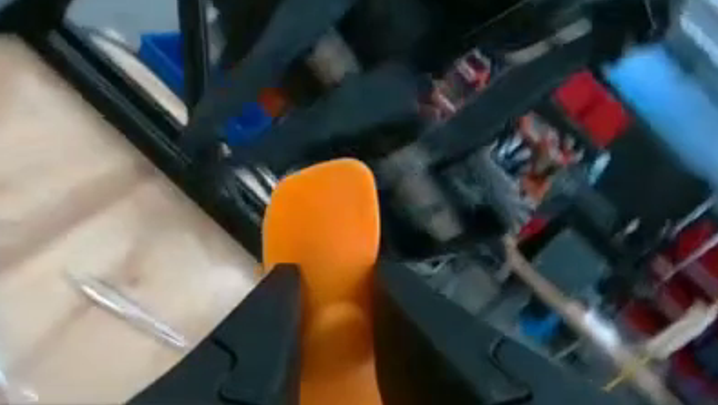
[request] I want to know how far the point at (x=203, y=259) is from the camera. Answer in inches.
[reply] 19.1 inches
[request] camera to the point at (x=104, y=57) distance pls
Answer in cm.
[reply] 56.7 centimeters
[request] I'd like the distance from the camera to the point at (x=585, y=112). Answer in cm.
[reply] 206.9 centimeters
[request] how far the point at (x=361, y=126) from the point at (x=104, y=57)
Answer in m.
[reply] 0.455 meters
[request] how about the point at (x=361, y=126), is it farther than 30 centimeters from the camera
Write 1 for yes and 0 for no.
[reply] 0
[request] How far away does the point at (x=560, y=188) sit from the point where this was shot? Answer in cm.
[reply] 217.9 centimeters
